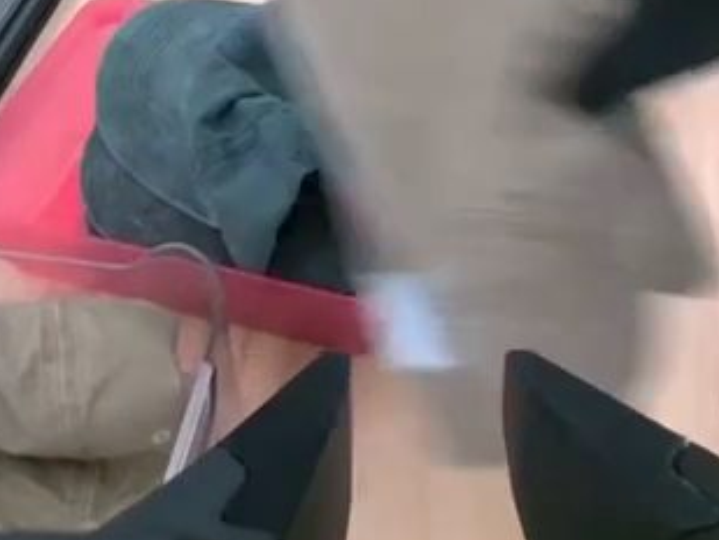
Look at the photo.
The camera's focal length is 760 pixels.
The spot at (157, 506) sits 6.5 centimetres from the camera.
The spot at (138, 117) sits 40.7 centimetres from the camera.
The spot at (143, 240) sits 40.5 centimetres from the camera.
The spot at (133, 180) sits 41.1 centimetres from the camera.
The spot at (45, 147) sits 45.5 centimetres from the camera.
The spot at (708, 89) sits 50.9 centimetres from the camera.
